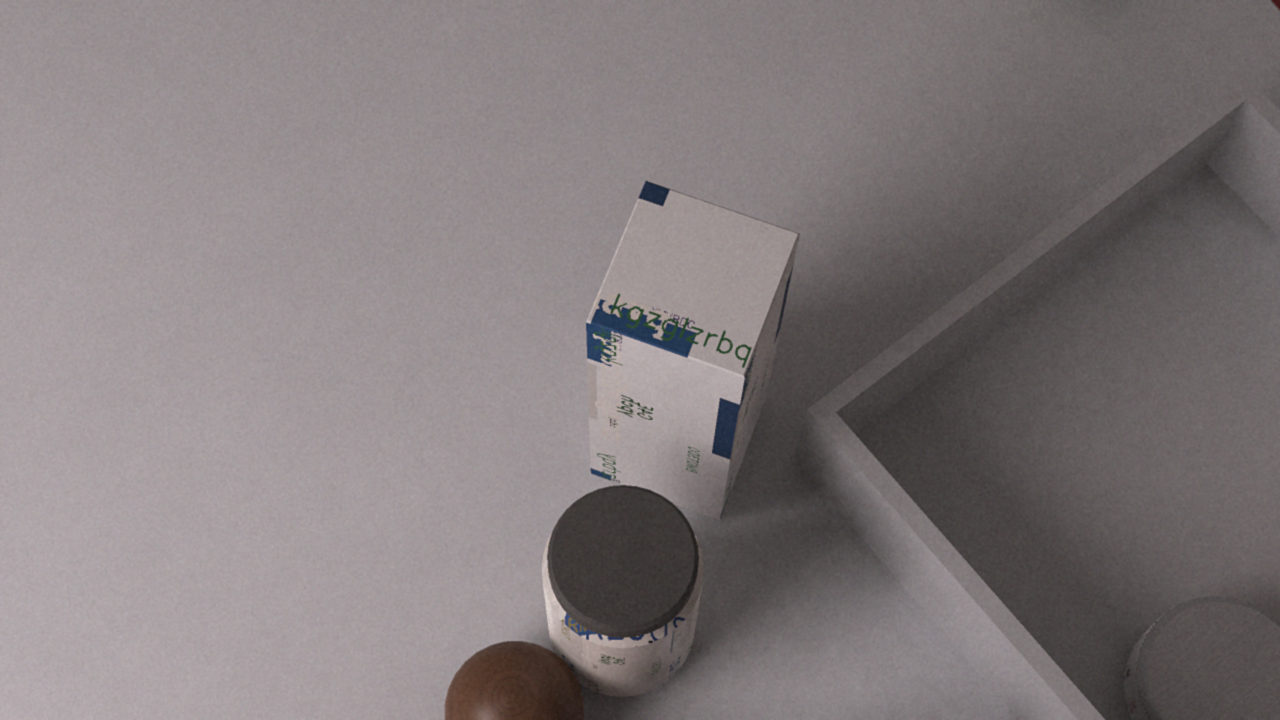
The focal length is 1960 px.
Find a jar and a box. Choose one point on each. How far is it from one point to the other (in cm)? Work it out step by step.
Jar: pixel (622, 589), depth: about 85.9 cm
Box: pixel (684, 346), depth: about 82.2 cm
Gap in the image plane: about 11.0 cm
Depth gap = 85.9 - 82.2 = 3.7 cm
Total distance = sqrt(gap in the image plane^2 + depth gap^2) = sqrt(11.0^2 + 3.7^2) = 11.6 cm
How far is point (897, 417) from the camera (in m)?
1.026
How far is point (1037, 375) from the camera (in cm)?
103.6
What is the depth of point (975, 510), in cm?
100.8
